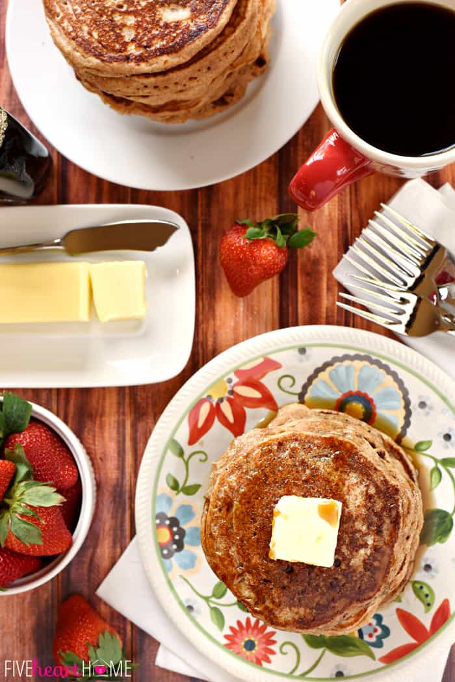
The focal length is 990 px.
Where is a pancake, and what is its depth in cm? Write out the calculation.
Position in the image: (314, 475)
Edge pixels: (303, 407), (322, 632)
Size in pixels = sqrt((322 - 303)^2 + (632 - 407)^2) = 226 px
True size: about 12.2 cm
Depth = focal length * true size / size in pixels = 990 * 12.2 / 226 = 53.4 cm
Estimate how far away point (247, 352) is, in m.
0.569
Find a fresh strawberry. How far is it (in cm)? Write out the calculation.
Position in the image: (259, 249)
Edge pixels: (225, 274), (298, 220)
Size in pixels = sqrt((298 - 225)^2 + (274 - 220)^2) = 91 px
True size: about 5.2 cm
Depth = focal length * true size / size in pixels = 990 * 5.2 / 91 = 56.6 cm
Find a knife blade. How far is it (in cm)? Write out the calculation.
Position in the image: (119, 236)
Edge pixels: (62, 243), (178, 227)
Size in pixels = sqrt((178 - 62)^2 + (243 - 227)^2) = 117 px
True size: about 6.8 cm
Depth = focal length * true size / size in pixels = 990 * 6.8 / 117 = 57.5 cm
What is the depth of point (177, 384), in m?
0.588
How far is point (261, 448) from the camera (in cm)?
53.3
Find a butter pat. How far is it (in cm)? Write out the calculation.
Position in the image: (305, 530)
Edge pixels: (273, 558), (338, 501)
Size in pixels = sqrt((338 - 273)^2 + (558 - 501)^2) = 86 px
True size: about 4.5 cm
Depth = focal length * true size / size in pixels = 990 * 4.5 / 86 = 51.8 cm
